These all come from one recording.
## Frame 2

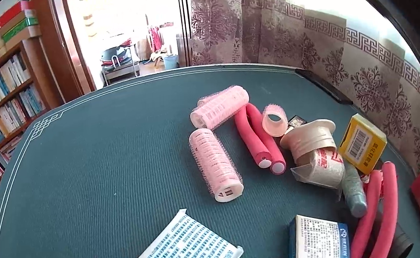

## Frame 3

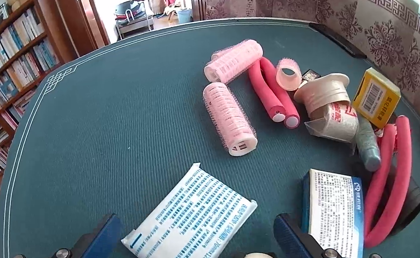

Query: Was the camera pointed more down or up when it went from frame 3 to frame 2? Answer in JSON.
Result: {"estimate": "up"}
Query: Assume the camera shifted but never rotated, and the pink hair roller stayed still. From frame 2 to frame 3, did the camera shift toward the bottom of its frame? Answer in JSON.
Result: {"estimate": "yes"}
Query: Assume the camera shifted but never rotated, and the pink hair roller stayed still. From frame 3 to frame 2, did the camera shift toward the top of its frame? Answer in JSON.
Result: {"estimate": "yes"}
